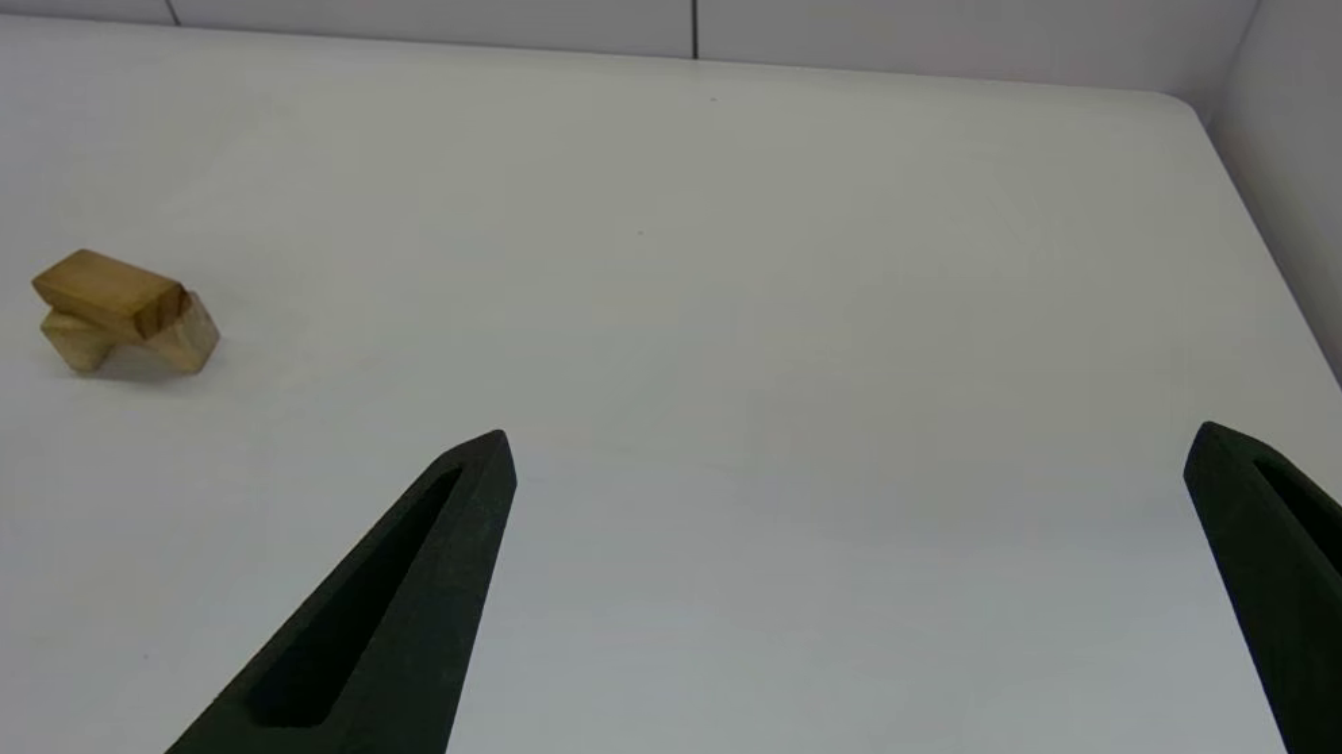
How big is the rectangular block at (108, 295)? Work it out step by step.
Physical size ≈ 6.3 cm
Edges: (43, 272), (174, 319)
Size in the image = √((174 - 43)² + (319 - 272)²) = 139 px
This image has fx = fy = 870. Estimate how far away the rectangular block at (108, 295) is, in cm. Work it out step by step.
Distance = focal length × physical size / size in the image = 870 × 6.3 / 139 = 39.4 cm
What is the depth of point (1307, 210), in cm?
54.4
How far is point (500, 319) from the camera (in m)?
0.47
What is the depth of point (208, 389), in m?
0.42
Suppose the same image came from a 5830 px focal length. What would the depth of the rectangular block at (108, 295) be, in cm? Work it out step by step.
Distance = focal length × physical size / size in the image = 5830 × 6.3 / 139 = 264.2 cm
